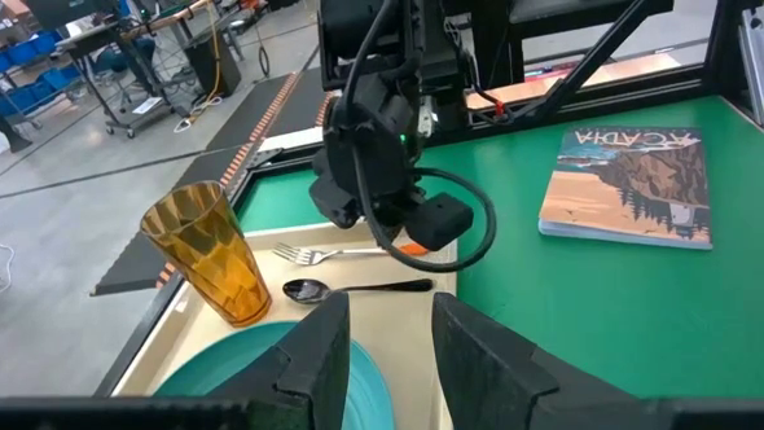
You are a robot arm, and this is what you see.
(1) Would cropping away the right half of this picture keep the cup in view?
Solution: yes
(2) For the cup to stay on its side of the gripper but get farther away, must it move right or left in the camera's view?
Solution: left
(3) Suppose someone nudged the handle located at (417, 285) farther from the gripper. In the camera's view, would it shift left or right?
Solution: right
